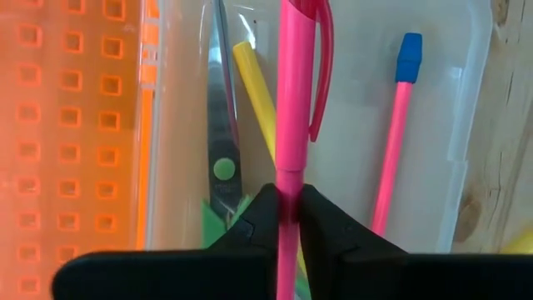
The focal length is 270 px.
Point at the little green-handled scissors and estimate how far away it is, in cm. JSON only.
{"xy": [226, 200], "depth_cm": 13.2}
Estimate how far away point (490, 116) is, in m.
0.160
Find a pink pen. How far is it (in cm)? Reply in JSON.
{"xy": [296, 29], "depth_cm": 7.7}
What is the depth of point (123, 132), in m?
0.130
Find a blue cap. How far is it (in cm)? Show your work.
Location: (410, 55)
Edge pixels: (406, 82), (413, 32)
Span in pixels = sqrt((413 - 406)**2 + (82 - 32)**2) = 50 px
Physical span ~ 2.5 cm
Depth = focal length * physical span / span in pixels = 270 * 2.5 / 50 = 13.5 cm
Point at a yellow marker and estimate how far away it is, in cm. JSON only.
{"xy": [243, 51], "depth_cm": 12.3}
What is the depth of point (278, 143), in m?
0.092
